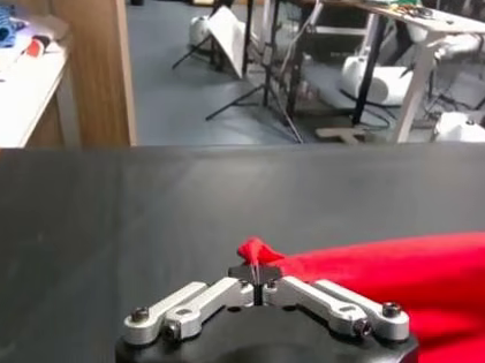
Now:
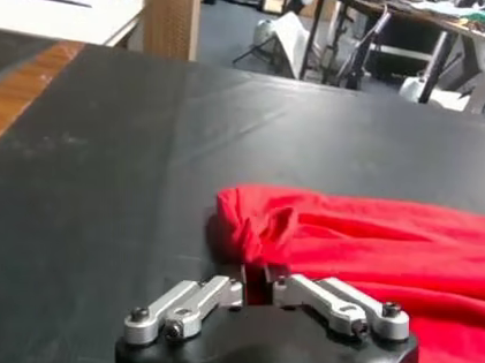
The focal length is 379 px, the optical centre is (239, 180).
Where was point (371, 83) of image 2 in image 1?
[313, 66]
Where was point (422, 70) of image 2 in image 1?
[359, 46]
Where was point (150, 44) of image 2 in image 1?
[81, 90]
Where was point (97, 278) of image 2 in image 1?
out of view
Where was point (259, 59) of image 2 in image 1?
[199, 60]
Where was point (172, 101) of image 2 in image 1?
[114, 224]
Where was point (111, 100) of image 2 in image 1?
[41, 244]
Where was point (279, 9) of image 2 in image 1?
[210, 1]
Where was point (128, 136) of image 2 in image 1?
[69, 305]
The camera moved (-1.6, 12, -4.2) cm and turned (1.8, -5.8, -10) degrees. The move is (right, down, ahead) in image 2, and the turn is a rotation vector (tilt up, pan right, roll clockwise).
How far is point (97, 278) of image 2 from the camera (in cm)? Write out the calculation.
In image 1: out of view, so can't triangulate
Depth ≈ 20.3 cm
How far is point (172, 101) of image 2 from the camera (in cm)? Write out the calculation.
In image 1: (114, 224)
Lens distortion: small
Corrected for the turn = (114, 224) rotated by (-1.8, 5.8, 10) degrees = (148, 216)
Disparity in y = 216 − 101 = 115 px
Pixels from centre = 216 − 180 = 36 px
Depth = (focal length × move down − pixels from centre × move ahead) / disparity = (379 × 12 − 36 × (-4.2)) / 115 = (4548 − (-151.2)) / 115 = 4699.2 / 115 = 40.9 cm
